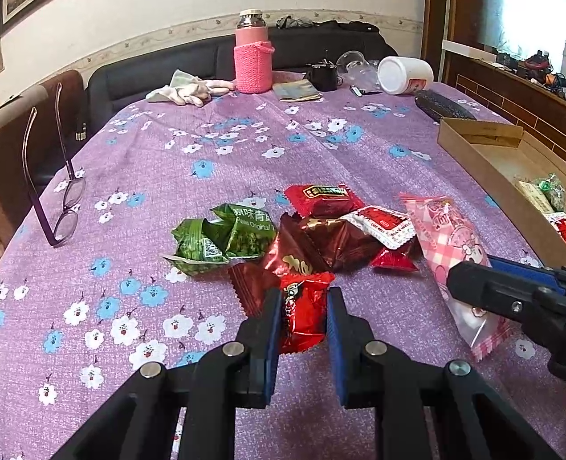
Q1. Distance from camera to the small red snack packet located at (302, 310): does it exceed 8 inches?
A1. No.

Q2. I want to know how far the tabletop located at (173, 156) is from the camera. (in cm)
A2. Around 32.4 centimeters.

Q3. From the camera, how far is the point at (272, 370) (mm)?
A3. Around 79 millimeters.

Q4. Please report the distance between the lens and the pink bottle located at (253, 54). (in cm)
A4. Around 47.0 centimeters.

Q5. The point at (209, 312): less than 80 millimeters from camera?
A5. No.

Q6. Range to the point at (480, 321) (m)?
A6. Around 0.099 meters.

